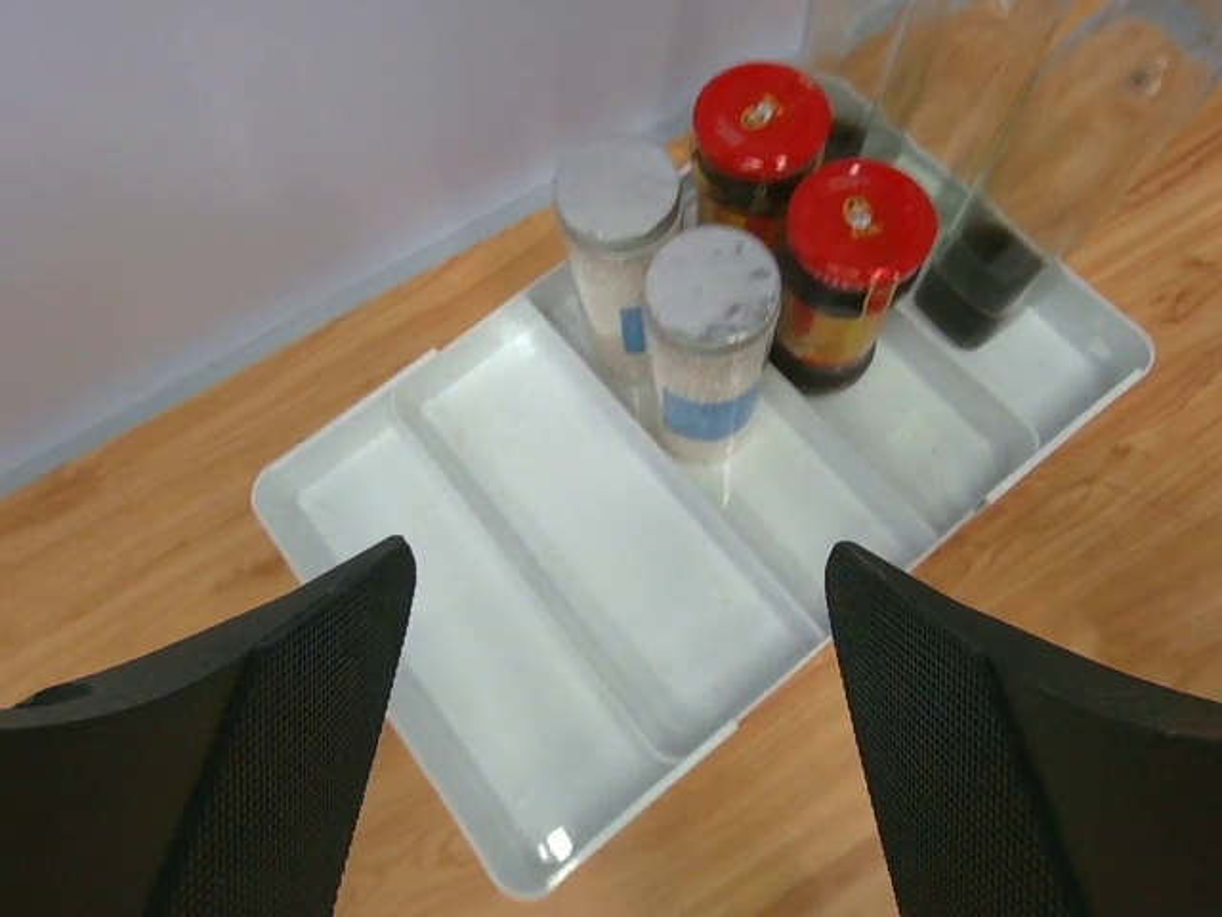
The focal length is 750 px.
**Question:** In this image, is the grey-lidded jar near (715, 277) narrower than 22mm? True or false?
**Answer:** false

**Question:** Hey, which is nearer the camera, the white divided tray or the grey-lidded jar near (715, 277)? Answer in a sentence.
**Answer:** Of the white divided tray and the grey-lidded jar near (715, 277), nearest the camera position is the grey-lidded jar.

